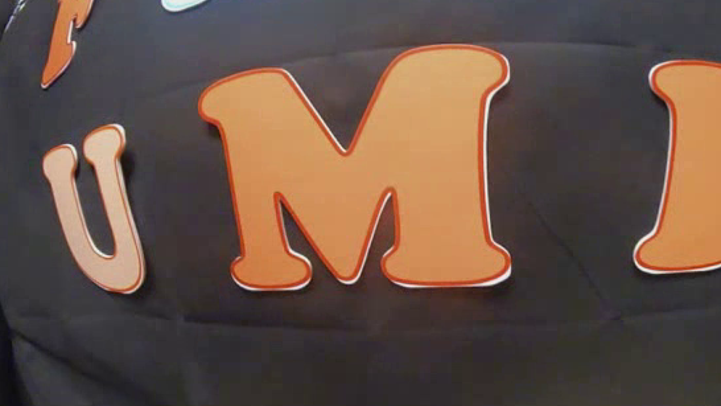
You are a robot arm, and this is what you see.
* **the surface at [662, 3] depth from viewpoint:** 13.0 in.
* **Euclidean distance the surface at [494, 176] to the surface at [586, 162]:** 4.0 in.
* **the surface at [473, 204] z-depth:** 17.1 in.
